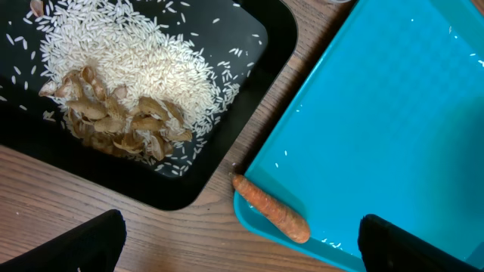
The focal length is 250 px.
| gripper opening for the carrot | 1.8 cm |
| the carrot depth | 24.9 cm |
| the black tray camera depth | 19.3 cm |
